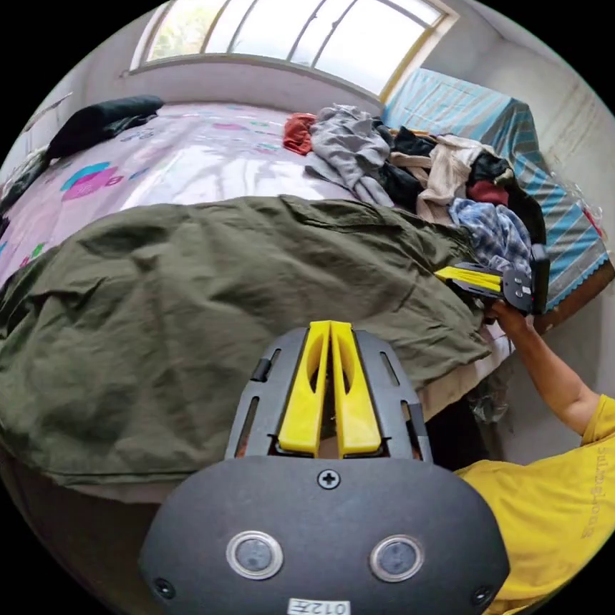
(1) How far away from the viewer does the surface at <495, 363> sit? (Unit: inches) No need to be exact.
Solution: 13 inches
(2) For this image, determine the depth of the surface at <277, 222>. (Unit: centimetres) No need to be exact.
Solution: 25 centimetres
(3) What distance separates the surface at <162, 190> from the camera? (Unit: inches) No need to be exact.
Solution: 11 inches
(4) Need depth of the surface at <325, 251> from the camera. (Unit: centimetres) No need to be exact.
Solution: 24 centimetres
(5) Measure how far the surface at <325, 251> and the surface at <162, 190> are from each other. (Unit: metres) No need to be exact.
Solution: 0.31 metres
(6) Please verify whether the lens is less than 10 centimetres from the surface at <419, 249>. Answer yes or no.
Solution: no
